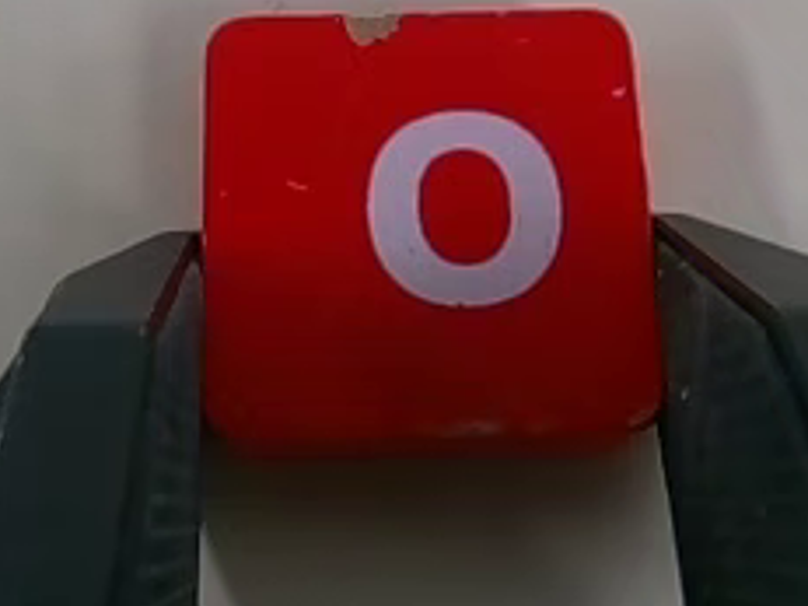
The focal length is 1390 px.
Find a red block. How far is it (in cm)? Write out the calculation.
Position in the image: (424, 183)
Opposite edges: (209, 235), (650, 229)
Apparent size = √((650 - 209)² + (235 - 229)²) = 441 px
Real size ≈ 3.1 cm
Depth = focal length · real size / apparent size = 1390 · 3.1 / 441 = 9.8 cm
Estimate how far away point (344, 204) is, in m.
0.10
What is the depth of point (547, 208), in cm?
9.7
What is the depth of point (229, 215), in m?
0.10
